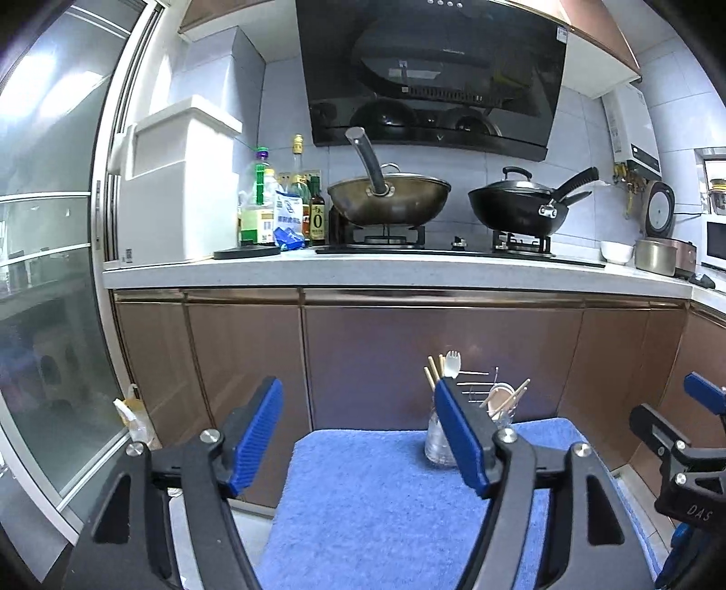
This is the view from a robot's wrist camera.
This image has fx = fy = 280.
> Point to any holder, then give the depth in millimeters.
(438, 440), 409 mm
